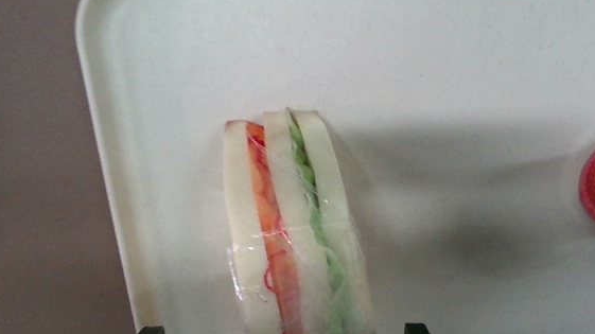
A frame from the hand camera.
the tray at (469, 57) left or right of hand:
right
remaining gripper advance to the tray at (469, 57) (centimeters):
3.8
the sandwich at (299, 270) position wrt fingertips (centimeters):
0.8 to the right, 2.7 up, 2.4 back
